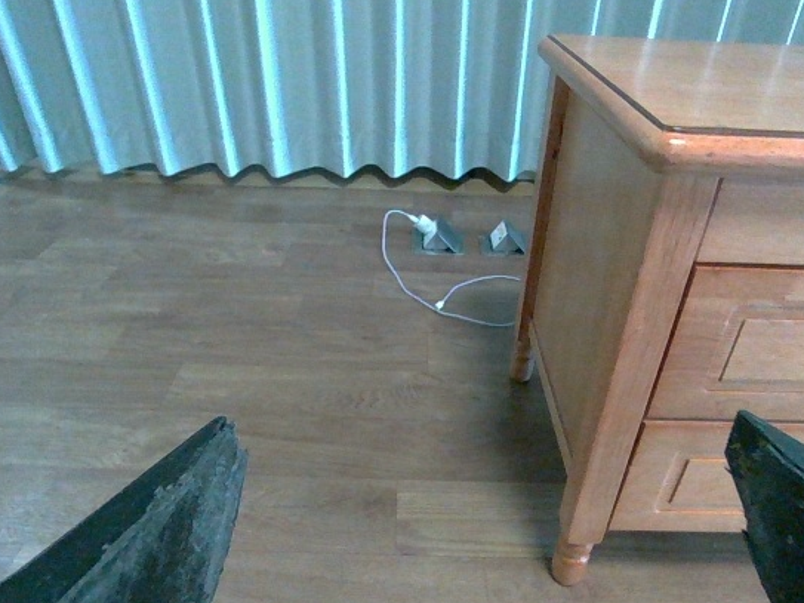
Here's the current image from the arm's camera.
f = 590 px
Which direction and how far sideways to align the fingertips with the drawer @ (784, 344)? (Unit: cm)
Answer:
27.5 cm to the right
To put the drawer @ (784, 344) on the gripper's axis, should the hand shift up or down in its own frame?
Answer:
down
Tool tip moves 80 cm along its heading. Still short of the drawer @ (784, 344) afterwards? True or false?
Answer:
false
